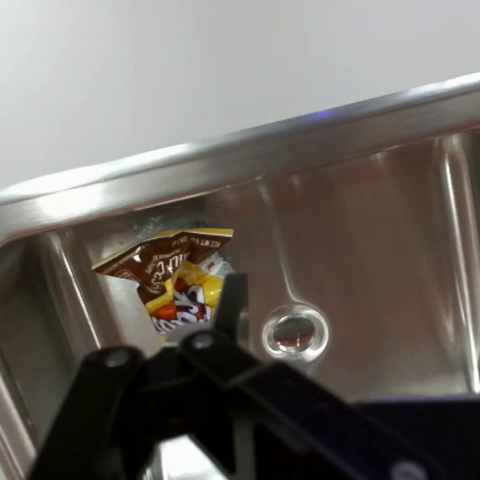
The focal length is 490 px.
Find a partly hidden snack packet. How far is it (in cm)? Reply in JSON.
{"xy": [174, 262], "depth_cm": 39.3}
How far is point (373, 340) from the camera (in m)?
0.499
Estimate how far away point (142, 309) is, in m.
0.463
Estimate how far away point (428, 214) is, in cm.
46.1
